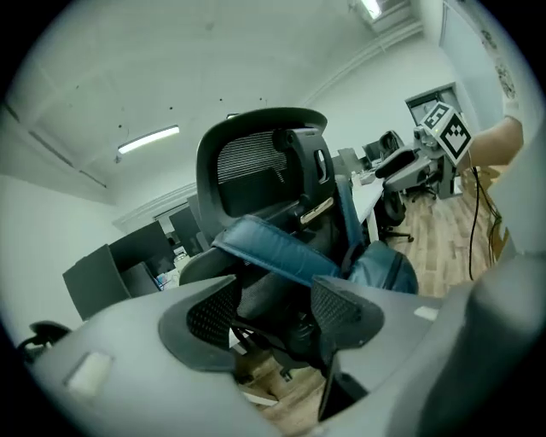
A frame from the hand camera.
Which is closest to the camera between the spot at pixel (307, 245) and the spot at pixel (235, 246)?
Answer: The spot at pixel (235, 246).
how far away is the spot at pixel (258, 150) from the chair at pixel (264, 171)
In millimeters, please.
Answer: 34 millimetres.
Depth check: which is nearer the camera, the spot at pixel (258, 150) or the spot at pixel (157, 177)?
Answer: The spot at pixel (258, 150).
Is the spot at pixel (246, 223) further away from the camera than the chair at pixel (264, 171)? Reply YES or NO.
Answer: NO.
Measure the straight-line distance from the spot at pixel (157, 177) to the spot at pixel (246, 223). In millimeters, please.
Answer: 3672 millimetres.
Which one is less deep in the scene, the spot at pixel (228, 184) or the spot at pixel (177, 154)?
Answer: The spot at pixel (228, 184).
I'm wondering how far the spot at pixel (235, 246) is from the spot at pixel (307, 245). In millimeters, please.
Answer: 110 millimetres.
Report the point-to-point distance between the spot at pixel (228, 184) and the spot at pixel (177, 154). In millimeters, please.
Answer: 3486 millimetres.
